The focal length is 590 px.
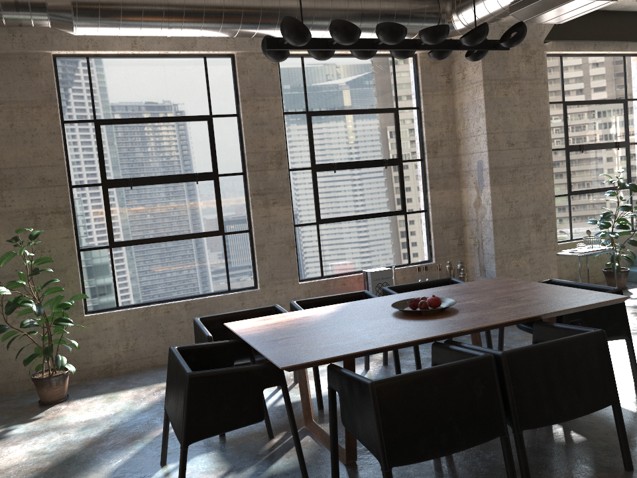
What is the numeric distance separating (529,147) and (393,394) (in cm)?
511

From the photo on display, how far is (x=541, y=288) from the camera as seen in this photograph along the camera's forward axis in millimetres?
4347

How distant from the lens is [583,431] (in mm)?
3636

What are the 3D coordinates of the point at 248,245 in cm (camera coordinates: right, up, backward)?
(-77, -7, -641)

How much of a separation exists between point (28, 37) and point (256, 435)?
4157 mm

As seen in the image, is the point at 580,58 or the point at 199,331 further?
the point at 580,58

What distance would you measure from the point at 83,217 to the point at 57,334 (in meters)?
1.15

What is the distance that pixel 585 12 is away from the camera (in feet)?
17.9

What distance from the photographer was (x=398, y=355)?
459 centimetres

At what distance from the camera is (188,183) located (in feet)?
20.1

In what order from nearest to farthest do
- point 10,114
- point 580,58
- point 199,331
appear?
point 199,331 → point 10,114 → point 580,58

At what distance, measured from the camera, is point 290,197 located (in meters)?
6.49

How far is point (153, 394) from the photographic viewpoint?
5.12m

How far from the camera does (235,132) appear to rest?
20.7ft

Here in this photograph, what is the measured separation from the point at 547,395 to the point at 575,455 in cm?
63

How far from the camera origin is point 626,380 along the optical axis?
4426 millimetres

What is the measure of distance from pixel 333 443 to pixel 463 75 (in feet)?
16.9

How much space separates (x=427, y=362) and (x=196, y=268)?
2.58 metres

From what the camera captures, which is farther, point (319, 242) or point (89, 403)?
point (319, 242)

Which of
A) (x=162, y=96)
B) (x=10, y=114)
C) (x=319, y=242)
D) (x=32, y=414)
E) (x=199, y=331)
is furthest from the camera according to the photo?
(x=319, y=242)

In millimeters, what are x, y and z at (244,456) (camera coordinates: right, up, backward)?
(-470, -1375, -3716)

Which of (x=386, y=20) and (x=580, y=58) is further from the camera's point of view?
(x=580, y=58)

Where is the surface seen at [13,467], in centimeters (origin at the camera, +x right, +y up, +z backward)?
(-201, -151, -386)
